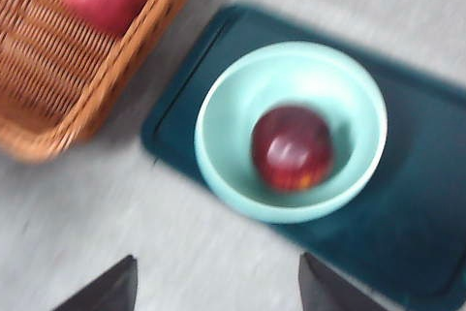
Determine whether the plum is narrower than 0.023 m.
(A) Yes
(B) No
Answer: B
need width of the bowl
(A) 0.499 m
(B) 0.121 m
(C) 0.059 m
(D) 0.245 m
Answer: B
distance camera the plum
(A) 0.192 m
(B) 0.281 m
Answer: B
